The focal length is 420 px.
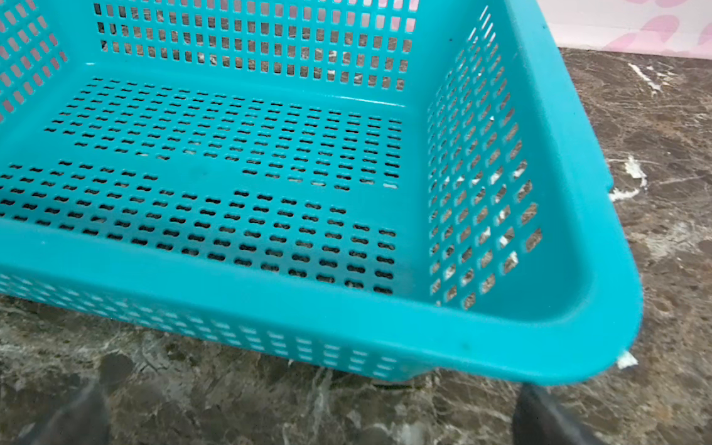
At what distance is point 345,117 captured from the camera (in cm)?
31.1

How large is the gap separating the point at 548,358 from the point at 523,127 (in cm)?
9.5

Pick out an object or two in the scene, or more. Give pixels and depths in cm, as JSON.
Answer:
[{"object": "blue basket", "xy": [176, 273], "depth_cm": 10.4}]

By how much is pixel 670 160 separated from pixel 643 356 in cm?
16.0

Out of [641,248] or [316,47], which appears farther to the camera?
[316,47]

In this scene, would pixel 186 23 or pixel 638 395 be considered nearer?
pixel 638 395

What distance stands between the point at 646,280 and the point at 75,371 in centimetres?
29.4

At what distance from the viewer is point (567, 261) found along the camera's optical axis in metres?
0.127

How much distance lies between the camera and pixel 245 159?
0.893 feet

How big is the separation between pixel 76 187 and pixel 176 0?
5.81 inches

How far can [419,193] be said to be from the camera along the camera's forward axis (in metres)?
0.268

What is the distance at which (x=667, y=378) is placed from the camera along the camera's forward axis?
22.3cm

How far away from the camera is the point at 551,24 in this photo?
0.432 meters

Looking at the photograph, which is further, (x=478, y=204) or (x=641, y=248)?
(x=641, y=248)

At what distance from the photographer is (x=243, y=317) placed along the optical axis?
0.336ft

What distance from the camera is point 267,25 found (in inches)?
11.85

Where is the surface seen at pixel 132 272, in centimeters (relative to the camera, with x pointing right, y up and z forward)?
(-5.7, -1.2, 10.4)

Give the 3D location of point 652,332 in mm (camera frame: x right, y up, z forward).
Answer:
(144, -49, 237)
